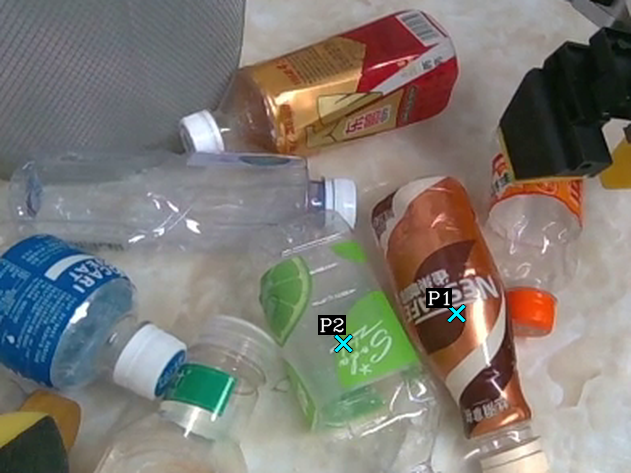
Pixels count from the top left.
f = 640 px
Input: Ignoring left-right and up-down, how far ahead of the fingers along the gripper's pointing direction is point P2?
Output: approx. 16.6 cm
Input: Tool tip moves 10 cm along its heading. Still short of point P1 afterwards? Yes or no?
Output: yes
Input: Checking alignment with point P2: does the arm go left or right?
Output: left
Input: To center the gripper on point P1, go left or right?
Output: right
